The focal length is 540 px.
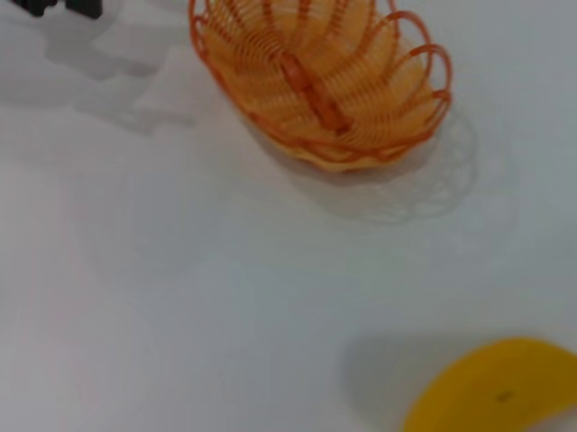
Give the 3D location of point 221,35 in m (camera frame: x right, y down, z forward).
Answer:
(-0.045, -0.112, 0.338)

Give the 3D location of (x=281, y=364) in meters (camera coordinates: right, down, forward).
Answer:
(-0.006, 0.068, 0.250)

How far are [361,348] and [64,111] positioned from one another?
9.07 inches

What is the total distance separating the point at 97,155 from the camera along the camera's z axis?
0.319 metres

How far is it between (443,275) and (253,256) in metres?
0.096

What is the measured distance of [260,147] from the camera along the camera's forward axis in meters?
0.320

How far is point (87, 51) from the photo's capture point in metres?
0.368

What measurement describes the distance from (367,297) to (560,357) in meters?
0.088

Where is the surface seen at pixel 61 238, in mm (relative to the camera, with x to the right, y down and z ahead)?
(-122, 12, 289)

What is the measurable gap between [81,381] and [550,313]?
22.0cm

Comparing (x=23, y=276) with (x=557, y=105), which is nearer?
(x=23, y=276)

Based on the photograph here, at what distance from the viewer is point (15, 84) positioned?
352 millimetres

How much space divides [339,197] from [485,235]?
7.9cm

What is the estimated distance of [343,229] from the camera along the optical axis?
0.288 m

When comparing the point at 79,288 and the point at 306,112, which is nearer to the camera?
the point at 79,288

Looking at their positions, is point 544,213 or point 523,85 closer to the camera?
point 544,213

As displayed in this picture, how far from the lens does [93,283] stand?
0.274m

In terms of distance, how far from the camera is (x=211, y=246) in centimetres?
28.4

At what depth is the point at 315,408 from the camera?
0.785 ft

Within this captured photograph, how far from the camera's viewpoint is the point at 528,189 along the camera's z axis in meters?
0.301

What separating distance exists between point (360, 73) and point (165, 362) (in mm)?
204
